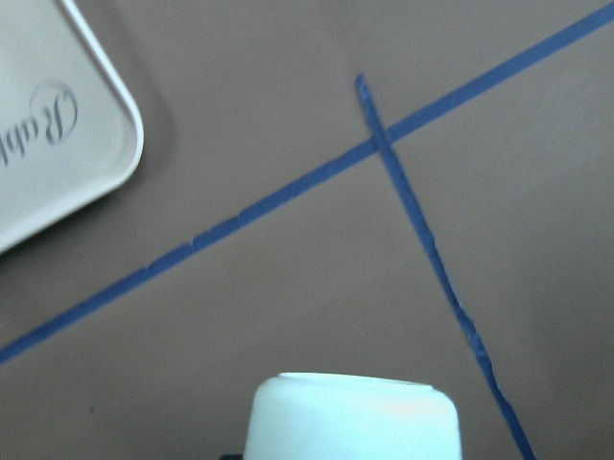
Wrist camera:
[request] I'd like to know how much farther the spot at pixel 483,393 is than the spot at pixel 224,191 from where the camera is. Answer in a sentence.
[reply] Relative to the camera, the spot at pixel 483,393 is deeper than the spot at pixel 224,191 by 0.075 m.
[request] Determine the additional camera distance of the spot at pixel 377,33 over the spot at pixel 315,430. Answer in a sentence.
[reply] Along the optical axis, the spot at pixel 377,33 is offset behind the spot at pixel 315,430 by 0.146 m.
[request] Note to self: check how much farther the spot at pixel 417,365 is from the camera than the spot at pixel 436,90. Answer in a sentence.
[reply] The additional distance from the camera to the spot at pixel 417,365, beyond the spot at pixel 436,90, is 0.069 m.
